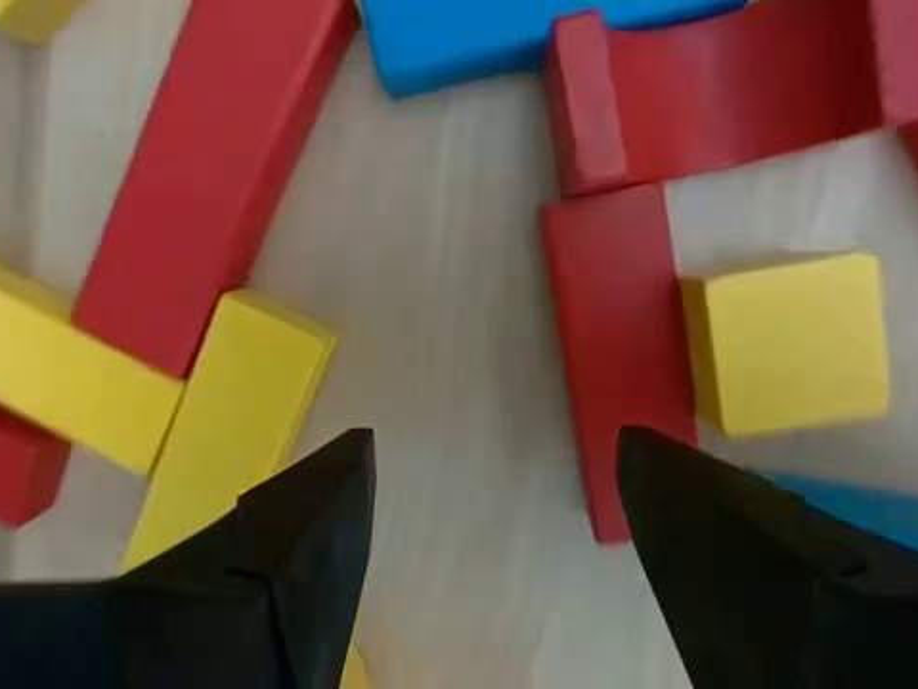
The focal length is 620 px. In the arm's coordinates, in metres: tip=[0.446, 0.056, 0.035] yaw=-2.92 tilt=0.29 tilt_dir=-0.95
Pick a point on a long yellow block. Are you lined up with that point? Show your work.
Long yellow block: at (266, 351)
Going straight down, the gripper lands at: (502, 410)
Error right in the picture ~ -0.051 m
Error up in the picture ~ 0.015 m
Picture right, in the arm's axes = (cos(yaw), sin(yaw)) = (cos(-2.92), sin(-2.92)) = (-0.976, -0.220)
Picture up, in the arm's axes = (-sin(yaw), cos(yaw)) = (0.220, -0.976)
Move = error right * picture right + error up * picture up = -0.051 * (-0.976, -0.220) + 0.015 * (0.220, -0.976) = (0.053, -0.003) m
Goal = tip + move = (0.446, 0.056) + (0.053, -0.003) = (0.499, 0.053) m
Length of the move = sqrt(0.053**2 + (-0.003)**2) = 0.053 m
Lined up (within 0.02 m)? 0.053 >= 0.02, so no
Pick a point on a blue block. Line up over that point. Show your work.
Blue block: at (444, 41)
Going straight down, the gripper lands at: (502, 410)
Error right in the picture ~ -0.012 m
Error up in the picture ~ 0.079 m
Picture right, in the arm's axes = (cos(yaw), sin(yaw)) = (cos(-2.92), sin(-2.92)) = (-0.976, -0.220)
Picture up, in the arm's axes = (-sin(yaw), cos(yaw)) = (0.220, -0.976)
Move = error right * picture right + error up * picture up = -0.012 * (-0.976, -0.220) + 0.079 * (0.220, -0.976) = (0.029, -0.074) m
Goal = tip + move = (0.446, 0.056) + (0.029, -0.074) = (0.475, -0.018) m
Length of the move = sqrt(0.029**2 + (-0.074)**2) = 0.079 m
Lined up to begin with (within 0.02 m)? 0.079 >= 0.02, so no
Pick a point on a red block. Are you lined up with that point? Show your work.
Red block: at (257, 48)
Going straight down, the gripper lands at: (502, 410)
Error right in the picture ~ -0.050 m
Error up in the picture ~ 0.077 m
Picture right, in the arm's axes = (cos(yaw), sin(yaw)) = (cos(-2.92), sin(-2.92)) = (-0.976, -0.220)
Picture up, in the arm's axes = (-sin(yaw), cos(yaw)) = (0.220, -0.976)
Move = error right * picture right + error up * picture up = -0.050 * (-0.976, -0.220) + 0.077 * (0.220, -0.976) = (0.066, -0.064) m
Goal = tip + move = (0.446, 0.056) + (0.066, -0.064) = (0.512, -0.008) m
Length of the move = sqrt(0.066**2 + (-0.064)**2) = 0.092 m
Lined up (within 0.02 m)? 0.092 >= 0.02, so no
